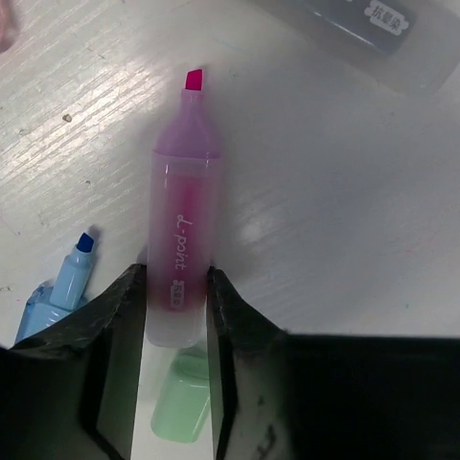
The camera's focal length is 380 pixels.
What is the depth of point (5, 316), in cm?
15.9
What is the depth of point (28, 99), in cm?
12.3
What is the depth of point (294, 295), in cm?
15.5
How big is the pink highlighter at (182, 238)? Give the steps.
Actual span ~ 10.3 cm
Edge pixels: (177, 347), (191, 71)
Apparent span = sqrt((191 - 177)**2 + (347 - 71)**2) = 276 px
